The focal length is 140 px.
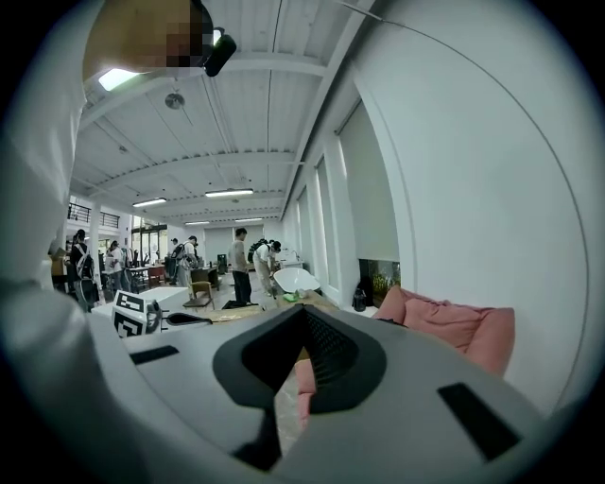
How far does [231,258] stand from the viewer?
2435mm

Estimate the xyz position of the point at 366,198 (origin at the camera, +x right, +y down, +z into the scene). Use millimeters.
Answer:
(593, -361, 1296)

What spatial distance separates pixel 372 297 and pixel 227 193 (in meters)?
3.641

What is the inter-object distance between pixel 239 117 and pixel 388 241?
7.645ft

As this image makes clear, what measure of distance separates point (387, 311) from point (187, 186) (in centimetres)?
464.1

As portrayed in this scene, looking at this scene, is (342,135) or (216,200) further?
(216,200)

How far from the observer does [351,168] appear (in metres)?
1.481

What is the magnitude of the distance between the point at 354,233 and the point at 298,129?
5.921ft

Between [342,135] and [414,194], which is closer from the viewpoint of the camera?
[414,194]

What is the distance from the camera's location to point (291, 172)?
2990 mm

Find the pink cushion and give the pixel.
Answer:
[458, 326]

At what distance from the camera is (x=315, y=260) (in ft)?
8.186

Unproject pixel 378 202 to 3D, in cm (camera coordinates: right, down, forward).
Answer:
(63.5, -28.9, 113.6)

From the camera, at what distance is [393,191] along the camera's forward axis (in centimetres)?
74.6

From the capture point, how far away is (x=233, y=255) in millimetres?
2424

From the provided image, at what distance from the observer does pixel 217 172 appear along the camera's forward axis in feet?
9.106

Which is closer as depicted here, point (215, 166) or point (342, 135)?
point (342, 135)

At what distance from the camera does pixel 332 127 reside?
1551mm
